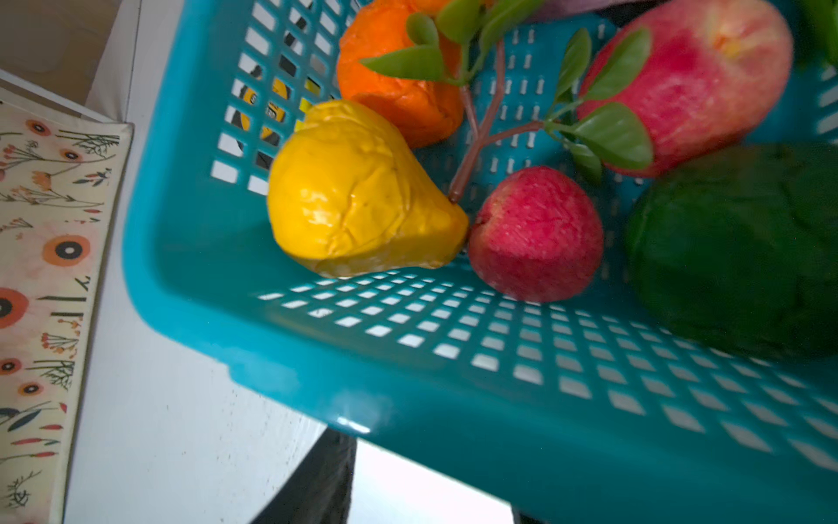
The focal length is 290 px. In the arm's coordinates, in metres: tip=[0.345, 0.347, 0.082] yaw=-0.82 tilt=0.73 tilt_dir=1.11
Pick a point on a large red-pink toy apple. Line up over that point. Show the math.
Large red-pink toy apple: pixel (707, 77)
Going straight down, the gripper lands at: (465, 379)
Gap right in the image ≈ 0.095 m
Gap up in the image ≈ 0.103 m
Image right, in the arm's axes = (cos(yaw), sin(yaw)) = (cos(-0.82), sin(-0.82)) = (0.682, -0.731)
Image up, in the arm's axes = (-sin(yaw), cos(yaw)) = (0.731, 0.682)
Move = gap right * image right + gap up * image up = 0.095 * (0.682, -0.731) + 0.103 * (0.731, 0.682) = (0.140, 0.001) m
Target = tip + move = (0.345, 0.347) + (0.140, 0.001) = (0.485, 0.348) m
Distance to move = sqrt(0.140^2 + 0.001^2) = 0.140 m
Lined up before moving (within 0.02 m)? 0.140 >= 0.02, so no
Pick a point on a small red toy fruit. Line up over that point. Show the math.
Small red toy fruit: pixel (537, 234)
Going straight down, the gripper lands at: (465, 379)
Gap right in the image ≈ 0.039 m
Gap up in the image ≈ 0.059 m
Image right, in the arm's axes = (cos(yaw), sin(yaw)) = (cos(-0.82), sin(-0.82)) = (0.682, -0.731)
Image up, in the arm's axes = (-sin(yaw), cos(yaw)) = (0.731, 0.682)
Move = gap right * image right + gap up * image up = 0.039 * (0.682, -0.731) + 0.059 * (0.731, 0.682) = (0.070, 0.012) m
Target = tip + move = (0.345, 0.347) + (0.070, 0.012) = (0.415, 0.359) m
Distance to move = sqrt(0.070^2 + 0.012^2) = 0.071 m
Lined up before moving (within 0.02 m)? 0.071 >= 0.02, so no
